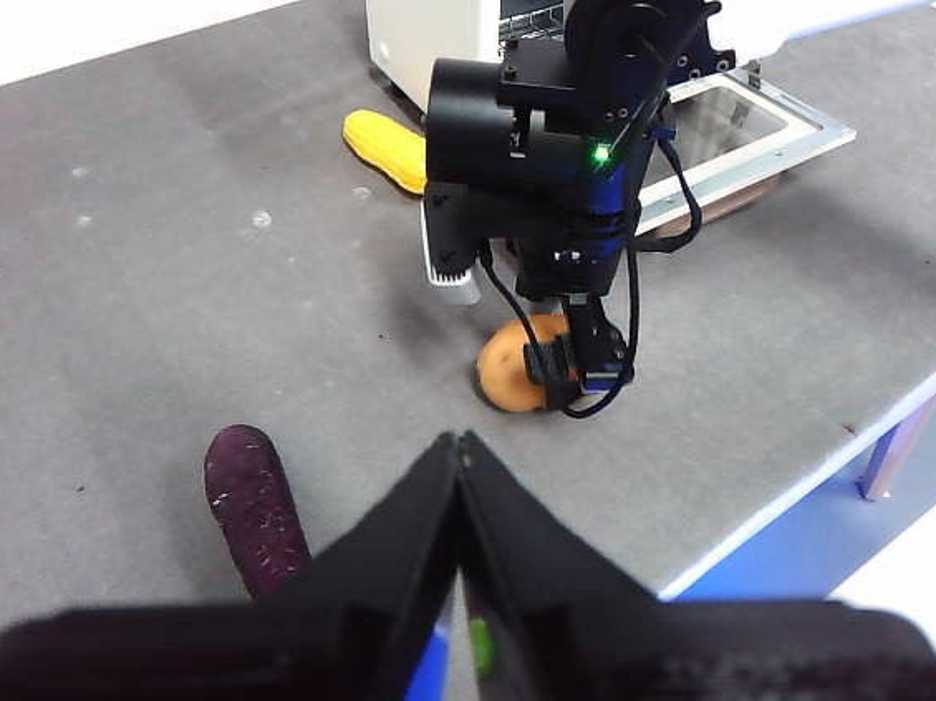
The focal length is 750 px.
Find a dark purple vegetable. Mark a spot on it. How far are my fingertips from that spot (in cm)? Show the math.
Where the fingertips would meet: pixel (462, 484), depth ≈ 12.3 cm
Dark purple vegetable: pixel (252, 506), depth ≈ 42.3 cm
Ahead = object depth - fingertip depth = 42.3 - 12.3 = 30.0 cm
Right of the fingertips ≈ -11.5 cm
Down from the fingertips ≈ 8.4 cm
Total distance = √(ahead² + right² + down²) = √(30.0² + (-11.5)² + 8.4²) = 33.2 cm
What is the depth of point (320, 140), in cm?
72.3
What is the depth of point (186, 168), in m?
0.692
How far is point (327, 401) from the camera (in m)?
0.519
